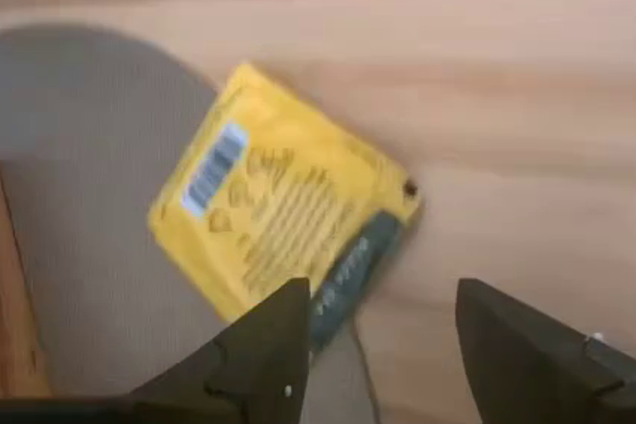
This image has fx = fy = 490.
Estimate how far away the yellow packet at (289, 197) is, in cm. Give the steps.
True span ≈ 6.6 cm
Opposite edges: (215, 309), (337, 126)
Span in pixels = sqrt((337 - 215)^2 + (309 - 126)^2) = 220 px
Depth = focal length * true span / span in pixels = 490 * 6.6 / 220 = 14.7 cm
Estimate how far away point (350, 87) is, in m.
0.144
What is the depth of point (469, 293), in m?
0.099
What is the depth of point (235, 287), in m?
0.145
